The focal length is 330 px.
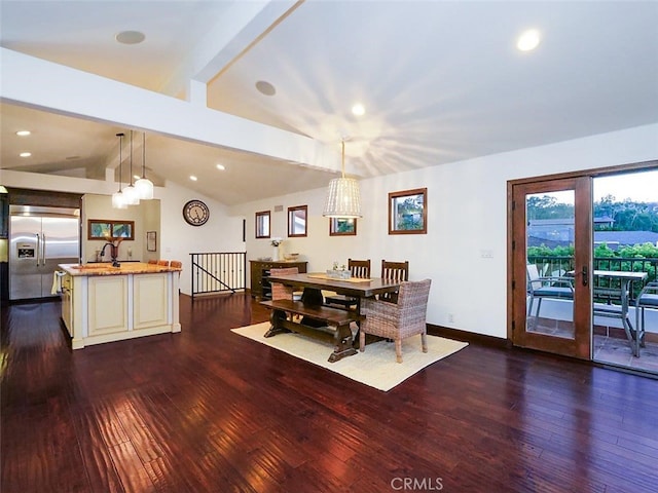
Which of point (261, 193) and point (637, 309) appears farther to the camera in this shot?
point (261, 193)

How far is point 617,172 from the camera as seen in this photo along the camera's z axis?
133 inches

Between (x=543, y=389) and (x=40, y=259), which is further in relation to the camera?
(x=40, y=259)

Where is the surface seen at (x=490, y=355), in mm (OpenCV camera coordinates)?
(1896, 1282, 3846)

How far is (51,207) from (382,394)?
8.36 metres

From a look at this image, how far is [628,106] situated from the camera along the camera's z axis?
9.94ft

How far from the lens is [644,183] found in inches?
151

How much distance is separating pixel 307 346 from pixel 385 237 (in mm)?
2301

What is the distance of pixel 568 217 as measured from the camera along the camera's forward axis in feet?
12.2

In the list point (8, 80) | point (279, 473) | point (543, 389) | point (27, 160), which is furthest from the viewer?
point (27, 160)

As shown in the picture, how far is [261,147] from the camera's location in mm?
4012

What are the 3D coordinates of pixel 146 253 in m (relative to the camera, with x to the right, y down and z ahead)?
(-5.38, 0.20, 9.68)

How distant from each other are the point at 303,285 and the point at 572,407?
2.84 metres

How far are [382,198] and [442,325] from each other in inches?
87.4

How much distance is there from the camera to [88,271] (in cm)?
429

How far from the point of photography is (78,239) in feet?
25.3

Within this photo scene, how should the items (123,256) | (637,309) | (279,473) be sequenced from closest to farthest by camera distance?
(279,473), (637,309), (123,256)

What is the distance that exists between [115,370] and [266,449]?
225 cm

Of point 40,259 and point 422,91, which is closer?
point 422,91

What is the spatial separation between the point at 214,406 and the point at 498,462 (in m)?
2.06

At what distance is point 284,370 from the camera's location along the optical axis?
11.2 ft

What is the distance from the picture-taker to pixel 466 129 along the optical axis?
12.6 ft

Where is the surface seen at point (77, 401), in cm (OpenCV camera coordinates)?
(-210, 129, 274)
